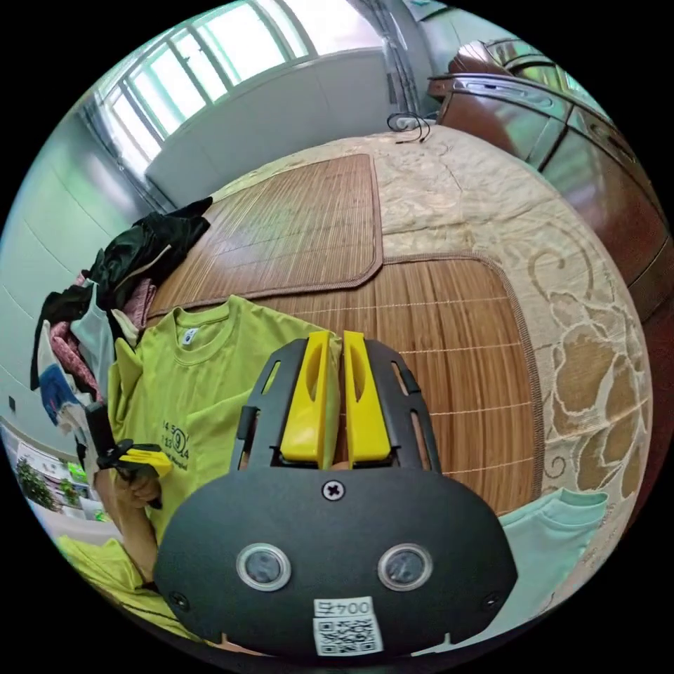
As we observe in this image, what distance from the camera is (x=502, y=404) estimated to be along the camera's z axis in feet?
0.549

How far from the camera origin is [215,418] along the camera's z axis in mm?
245

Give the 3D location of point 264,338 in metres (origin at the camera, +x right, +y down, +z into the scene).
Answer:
(-0.107, -0.007, 0.280)

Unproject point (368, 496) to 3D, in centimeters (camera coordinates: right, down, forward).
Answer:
(0.9, 4.1, 4.3)

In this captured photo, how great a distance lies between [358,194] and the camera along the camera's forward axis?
15.31 inches

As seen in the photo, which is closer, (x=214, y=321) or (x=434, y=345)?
(x=434, y=345)

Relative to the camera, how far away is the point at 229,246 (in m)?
0.439

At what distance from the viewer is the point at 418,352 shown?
22.1 cm

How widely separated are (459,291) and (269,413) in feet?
0.892

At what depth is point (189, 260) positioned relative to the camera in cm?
50.4

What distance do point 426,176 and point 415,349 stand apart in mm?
466

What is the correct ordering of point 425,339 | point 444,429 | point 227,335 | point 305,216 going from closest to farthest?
point 444,429, point 425,339, point 227,335, point 305,216

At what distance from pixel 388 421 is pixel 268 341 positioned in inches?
9.45

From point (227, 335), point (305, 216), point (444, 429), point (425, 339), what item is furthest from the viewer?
point (305, 216)

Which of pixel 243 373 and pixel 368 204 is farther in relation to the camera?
pixel 368 204

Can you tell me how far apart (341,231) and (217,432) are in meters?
0.404

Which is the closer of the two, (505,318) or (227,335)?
(505,318)

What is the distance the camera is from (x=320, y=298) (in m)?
0.289

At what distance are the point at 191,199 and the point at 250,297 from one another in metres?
2.315

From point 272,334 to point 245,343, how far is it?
0.157ft

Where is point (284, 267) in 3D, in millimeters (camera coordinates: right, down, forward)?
(-94, -138, 336)

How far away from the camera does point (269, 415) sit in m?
0.071

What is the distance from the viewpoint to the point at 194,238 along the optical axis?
56.6 centimetres
